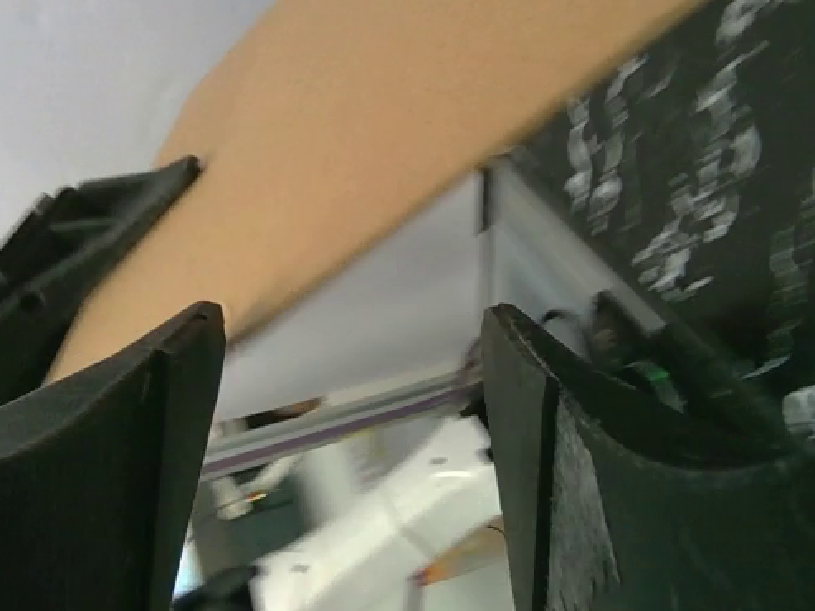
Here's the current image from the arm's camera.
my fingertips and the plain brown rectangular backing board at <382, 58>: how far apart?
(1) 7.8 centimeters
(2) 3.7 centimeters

(1)

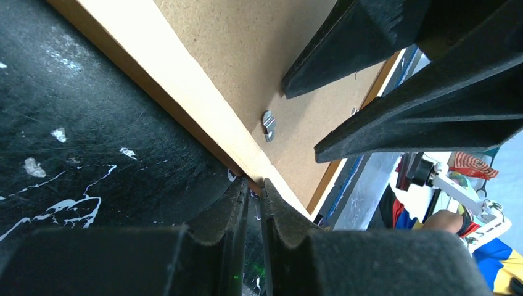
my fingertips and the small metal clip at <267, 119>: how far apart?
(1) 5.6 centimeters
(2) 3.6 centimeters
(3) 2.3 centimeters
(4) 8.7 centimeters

(2)

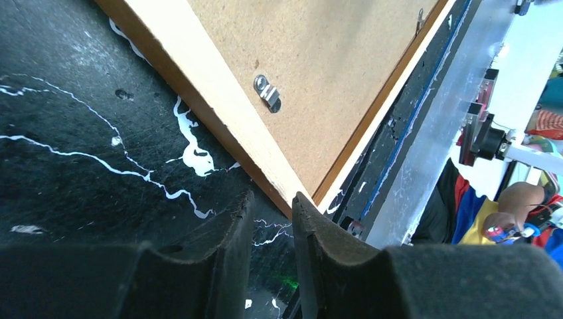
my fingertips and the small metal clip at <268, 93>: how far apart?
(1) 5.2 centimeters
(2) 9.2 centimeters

(1)

